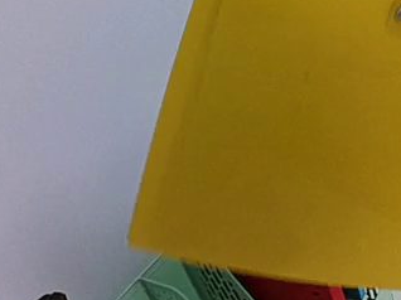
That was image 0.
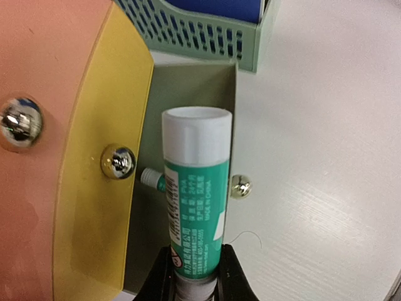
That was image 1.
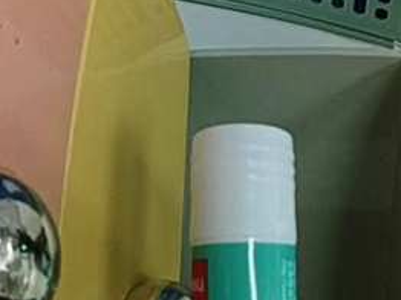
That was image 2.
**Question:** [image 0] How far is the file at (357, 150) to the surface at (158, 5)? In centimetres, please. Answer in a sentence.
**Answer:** From the file at (357, 150) to the surface at (158, 5) it is 63.2 cm.

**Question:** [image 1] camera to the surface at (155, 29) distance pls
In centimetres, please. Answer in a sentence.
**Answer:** The surface at (155, 29) lies at roughly 26.5 cm from the camera.

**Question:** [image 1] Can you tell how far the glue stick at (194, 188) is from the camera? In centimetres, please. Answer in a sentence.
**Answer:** Looking through the camera, the glue stick at (194, 188) is about 5.2 cm away.

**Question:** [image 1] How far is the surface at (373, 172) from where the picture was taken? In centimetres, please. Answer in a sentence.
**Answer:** Looking through the camera, the surface at (373, 172) is about 21.0 cm away.

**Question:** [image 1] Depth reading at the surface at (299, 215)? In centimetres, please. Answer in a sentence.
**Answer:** The camera's distance to the surface at (299, 215) comes out to 22.1 cm.

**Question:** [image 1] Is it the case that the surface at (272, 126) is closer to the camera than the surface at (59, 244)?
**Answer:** No

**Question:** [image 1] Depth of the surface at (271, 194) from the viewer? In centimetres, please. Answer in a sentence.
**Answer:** In camera coordinates, the surface at (271, 194) has a depth of 23.4 cm.

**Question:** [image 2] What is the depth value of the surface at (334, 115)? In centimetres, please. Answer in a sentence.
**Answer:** In camera coordinates, the surface at (334, 115) has a depth of 19.1 cm.

